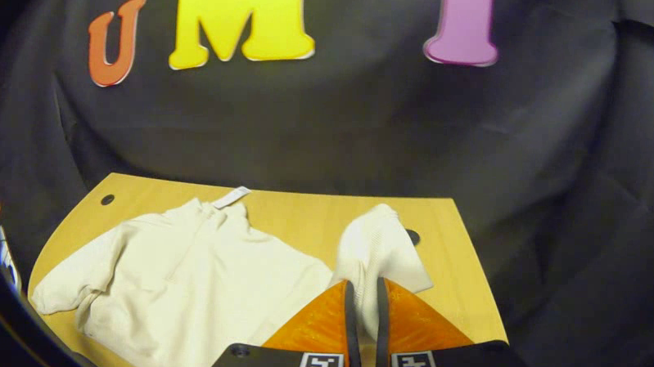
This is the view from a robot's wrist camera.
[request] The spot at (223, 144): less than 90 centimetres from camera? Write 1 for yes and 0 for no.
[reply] 1
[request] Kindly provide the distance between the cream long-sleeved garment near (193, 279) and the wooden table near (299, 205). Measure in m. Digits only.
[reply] 0.310
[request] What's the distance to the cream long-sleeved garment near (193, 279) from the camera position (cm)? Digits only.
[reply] 38.7
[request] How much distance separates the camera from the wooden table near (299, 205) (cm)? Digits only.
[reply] 60.7
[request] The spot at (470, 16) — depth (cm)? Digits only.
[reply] 33.7
